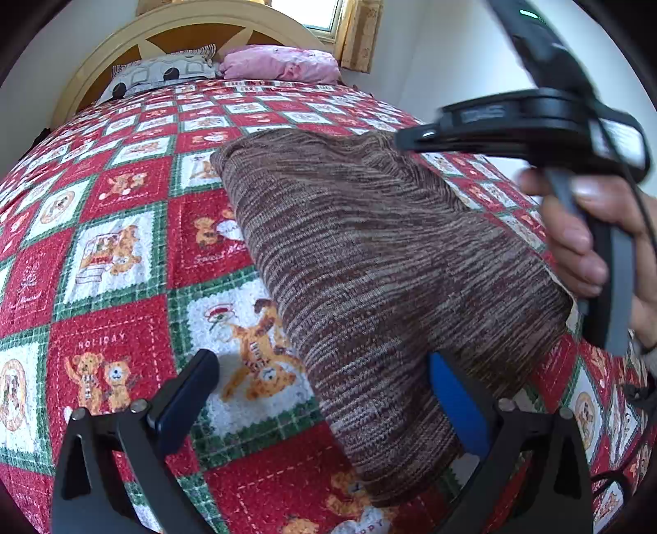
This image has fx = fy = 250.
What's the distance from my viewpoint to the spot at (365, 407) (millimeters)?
about 88mm

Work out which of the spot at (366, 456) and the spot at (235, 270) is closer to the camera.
the spot at (366, 456)

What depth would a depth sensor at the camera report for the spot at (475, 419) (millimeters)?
about 62mm

